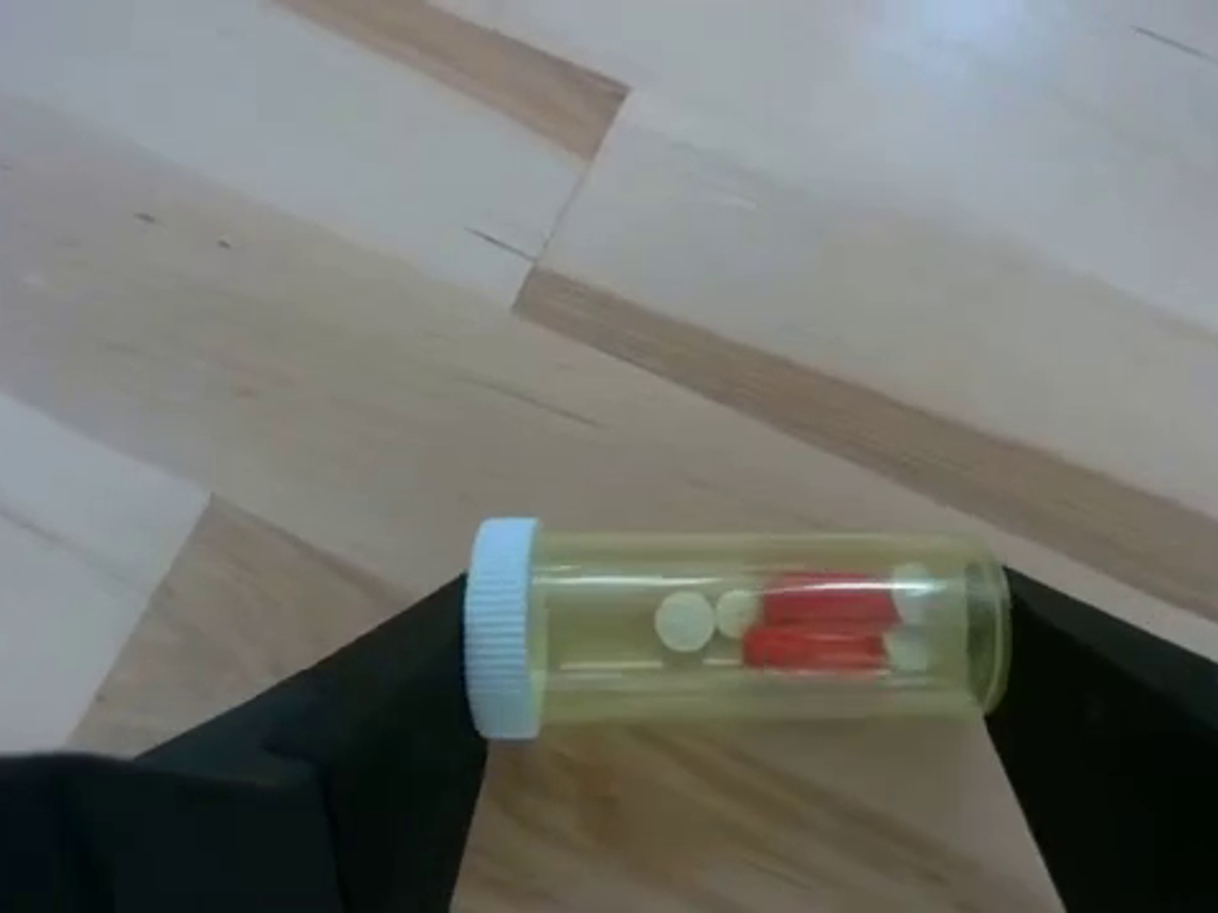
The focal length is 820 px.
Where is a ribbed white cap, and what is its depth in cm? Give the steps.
Position in the image: (506, 625)
Endpoints: (502, 518), (502, 739)
Span in the image = 739 - 518 = 221 px
Actual span: about 2.5 cm
Distance from the camera = focal length * actual span / span in the image = 820 * 2.5 / 221 = 9.3 cm
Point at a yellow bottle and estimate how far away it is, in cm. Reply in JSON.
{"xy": [739, 625], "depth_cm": 9.2}
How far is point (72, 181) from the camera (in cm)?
13.1
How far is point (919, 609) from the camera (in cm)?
9.3
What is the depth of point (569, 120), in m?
0.134
